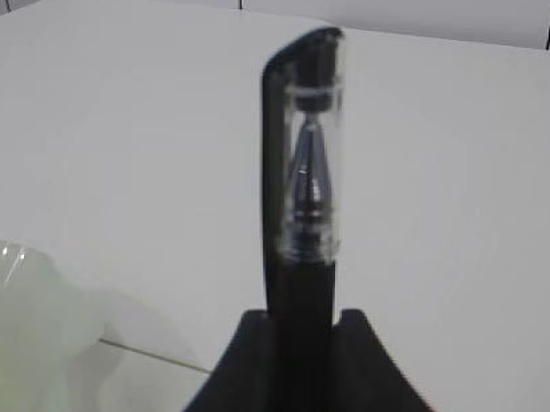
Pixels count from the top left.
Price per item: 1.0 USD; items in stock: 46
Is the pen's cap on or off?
The cap is on.
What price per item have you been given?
1.0 USD
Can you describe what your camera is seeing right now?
A pen with a black and clear cap is held upright between dark gripper fingers, in front of a plain white surface with a pale, translucent object at the left edge.
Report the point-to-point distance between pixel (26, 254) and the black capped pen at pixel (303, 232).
Approximately 0.286 meters.
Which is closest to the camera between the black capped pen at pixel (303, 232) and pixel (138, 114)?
The black capped pen at pixel (303, 232).
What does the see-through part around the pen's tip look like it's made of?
It looks like clear plastic.
